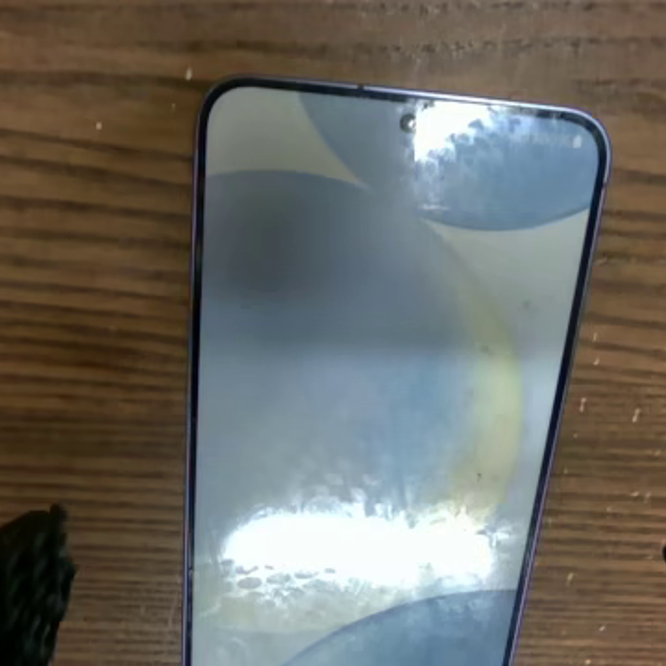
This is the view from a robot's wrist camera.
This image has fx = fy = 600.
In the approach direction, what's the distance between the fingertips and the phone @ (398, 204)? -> ~48 millimetres
